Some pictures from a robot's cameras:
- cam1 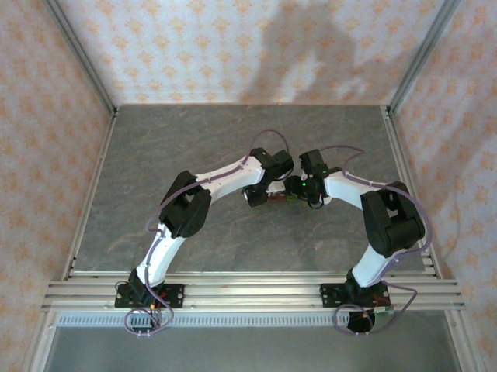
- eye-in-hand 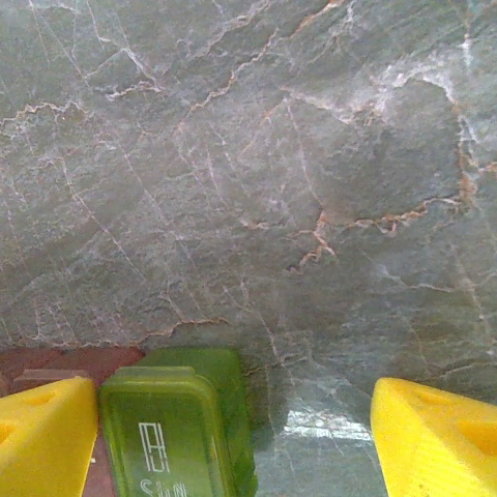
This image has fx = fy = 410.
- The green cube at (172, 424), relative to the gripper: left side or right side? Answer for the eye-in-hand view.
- My answer: left.
